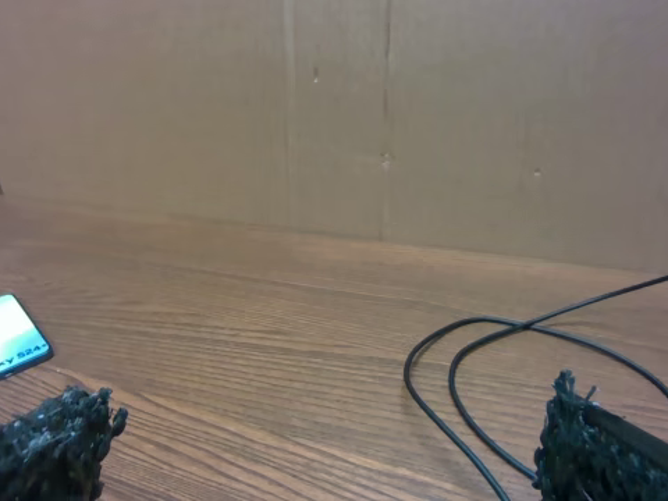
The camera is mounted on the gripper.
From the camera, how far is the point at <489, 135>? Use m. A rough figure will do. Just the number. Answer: 0.56
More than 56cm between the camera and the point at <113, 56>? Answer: yep
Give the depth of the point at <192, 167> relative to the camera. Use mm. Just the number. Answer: 736
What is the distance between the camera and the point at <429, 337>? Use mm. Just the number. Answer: 437
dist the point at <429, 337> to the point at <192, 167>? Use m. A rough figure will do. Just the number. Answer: 0.49
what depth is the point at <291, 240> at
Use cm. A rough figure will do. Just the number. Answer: 67
